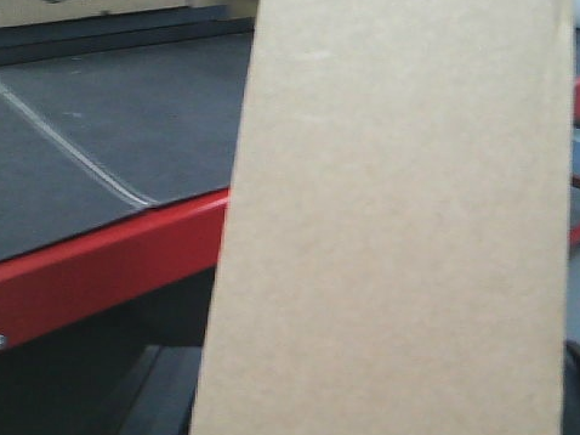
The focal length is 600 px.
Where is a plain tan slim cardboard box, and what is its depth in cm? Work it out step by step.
Position in the image: (381, 382)
Edges: (226, 234), (566, 246)
Span in the image = √((566 - 226)² + (246 - 234)²) = 340 px
True span ≈ 4.9 cm
Distance from the camera = focal length × true span / span in the image = 600 × 4.9 / 340 = 8.6 cm
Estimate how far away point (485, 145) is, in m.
0.087
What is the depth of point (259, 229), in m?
0.087
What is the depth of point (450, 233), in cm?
8.5
